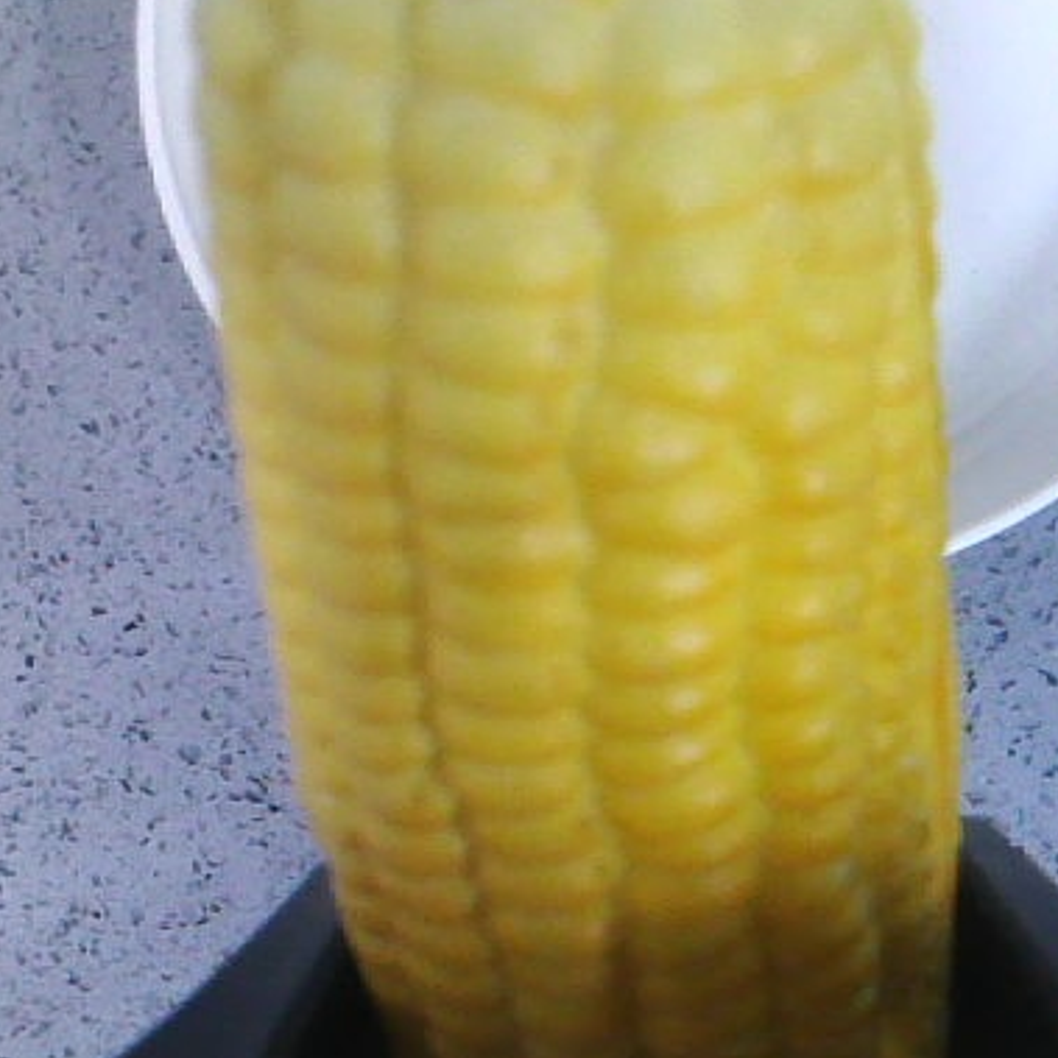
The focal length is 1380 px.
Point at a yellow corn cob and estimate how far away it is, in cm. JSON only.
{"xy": [576, 266], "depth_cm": 7.0}
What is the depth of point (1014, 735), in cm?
24.2
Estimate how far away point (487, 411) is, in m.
0.072
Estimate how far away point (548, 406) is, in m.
0.072
